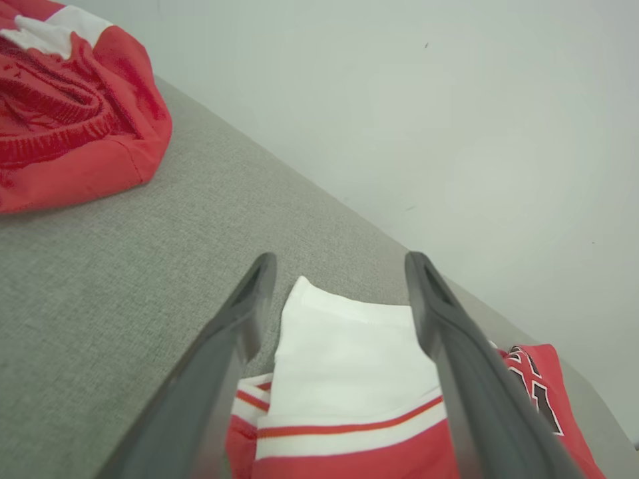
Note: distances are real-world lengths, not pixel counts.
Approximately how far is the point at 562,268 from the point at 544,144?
0.308m

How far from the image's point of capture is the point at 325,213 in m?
0.369

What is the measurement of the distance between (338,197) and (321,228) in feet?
1.183

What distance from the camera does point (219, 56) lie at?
572 mm

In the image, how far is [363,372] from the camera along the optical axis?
212mm

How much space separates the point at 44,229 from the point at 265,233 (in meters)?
0.137

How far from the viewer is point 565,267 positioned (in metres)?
0.718

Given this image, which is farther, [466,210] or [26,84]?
[466,210]

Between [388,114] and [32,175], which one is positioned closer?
[32,175]

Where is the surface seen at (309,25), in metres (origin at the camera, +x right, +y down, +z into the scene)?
(-0.016, -0.358, 0.535)

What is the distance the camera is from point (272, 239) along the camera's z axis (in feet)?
0.876

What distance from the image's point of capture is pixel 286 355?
0.644 ft

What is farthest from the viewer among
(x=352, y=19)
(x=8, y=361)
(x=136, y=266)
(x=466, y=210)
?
(x=466, y=210)

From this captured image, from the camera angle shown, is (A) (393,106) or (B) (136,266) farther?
(A) (393,106)

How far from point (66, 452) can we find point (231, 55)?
0.605 meters

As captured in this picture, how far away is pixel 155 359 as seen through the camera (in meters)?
0.159

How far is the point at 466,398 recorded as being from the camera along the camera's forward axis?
0.063 m

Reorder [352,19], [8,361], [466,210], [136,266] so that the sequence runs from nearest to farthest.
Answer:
[8,361], [136,266], [352,19], [466,210]

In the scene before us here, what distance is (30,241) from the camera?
162mm

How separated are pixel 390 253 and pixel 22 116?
13.55 inches

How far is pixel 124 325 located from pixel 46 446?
54 millimetres

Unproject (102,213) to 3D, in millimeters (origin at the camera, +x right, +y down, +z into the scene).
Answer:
(-127, -15, 195)

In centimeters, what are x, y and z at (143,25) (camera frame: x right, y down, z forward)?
(-30.4, -37.0, 55.8)
